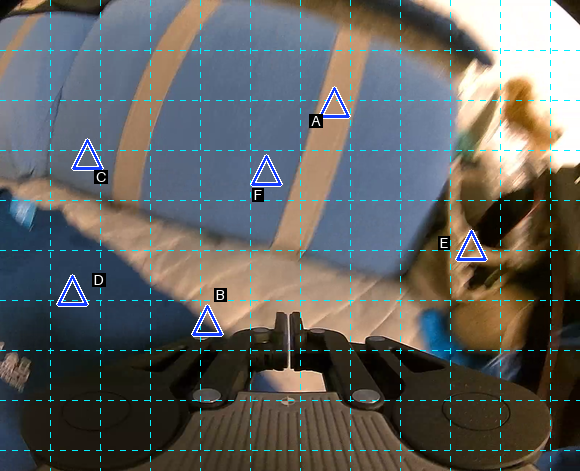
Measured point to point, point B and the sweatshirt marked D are 13.0 cm apart.
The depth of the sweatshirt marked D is 18.4 cm.
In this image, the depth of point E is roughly 28.8 cm.
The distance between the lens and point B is 21.7 cm.
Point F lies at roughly 28.6 cm from the camera.
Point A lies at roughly 26.9 cm from the camera.
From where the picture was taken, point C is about 26.1 cm away.
